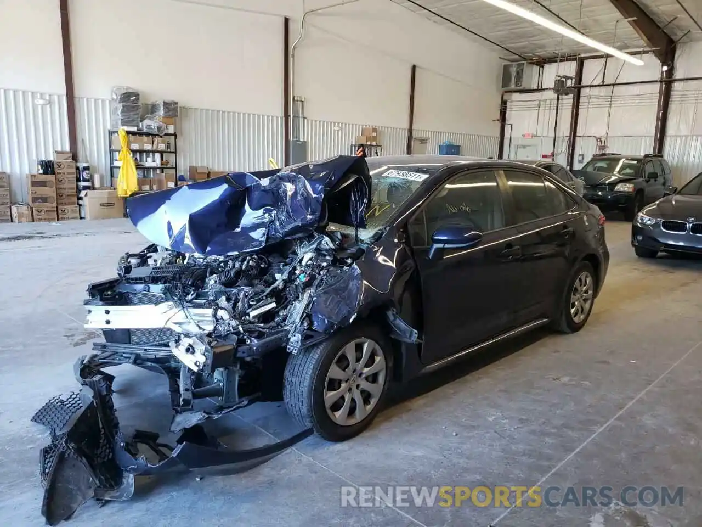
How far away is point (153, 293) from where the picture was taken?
9.52 ft

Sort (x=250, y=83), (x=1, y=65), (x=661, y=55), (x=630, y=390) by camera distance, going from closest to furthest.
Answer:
(x=630, y=390)
(x=1, y=65)
(x=250, y=83)
(x=661, y=55)

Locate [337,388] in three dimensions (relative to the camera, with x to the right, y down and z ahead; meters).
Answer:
(-0.07, 0.64, 2.79)

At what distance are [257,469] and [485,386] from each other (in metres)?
1.68

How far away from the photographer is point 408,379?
10.3ft

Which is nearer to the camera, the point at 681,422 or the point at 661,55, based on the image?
the point at 681,422

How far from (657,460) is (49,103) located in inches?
483

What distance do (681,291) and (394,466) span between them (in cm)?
530

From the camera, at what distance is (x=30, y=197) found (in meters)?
10.7

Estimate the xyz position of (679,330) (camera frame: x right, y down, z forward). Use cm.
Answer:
(299, 61, 496)

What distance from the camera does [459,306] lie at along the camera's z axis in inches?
129

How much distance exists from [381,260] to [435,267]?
1.34ft

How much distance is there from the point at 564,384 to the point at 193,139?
11.6 metres

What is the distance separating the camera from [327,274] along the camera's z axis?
276 cm

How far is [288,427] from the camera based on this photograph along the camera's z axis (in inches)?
119

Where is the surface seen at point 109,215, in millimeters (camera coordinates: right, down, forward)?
(-5099, -1013, 11539)

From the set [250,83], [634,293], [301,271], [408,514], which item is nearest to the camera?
[408,514]

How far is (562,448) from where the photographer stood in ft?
9.50

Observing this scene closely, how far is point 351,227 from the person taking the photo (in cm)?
314

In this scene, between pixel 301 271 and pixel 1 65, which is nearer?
pixel 301 271

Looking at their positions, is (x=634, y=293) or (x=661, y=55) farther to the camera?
(x=661, y=55)

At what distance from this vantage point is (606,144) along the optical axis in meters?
19.5

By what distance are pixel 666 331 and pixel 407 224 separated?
325cm
